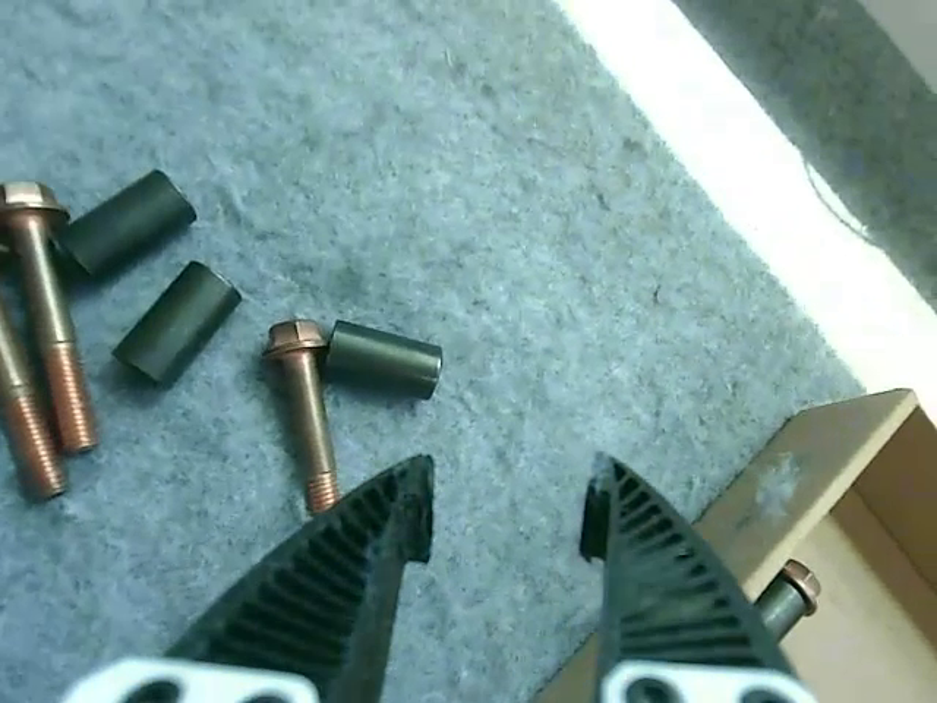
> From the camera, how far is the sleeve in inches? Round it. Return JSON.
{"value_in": 8}
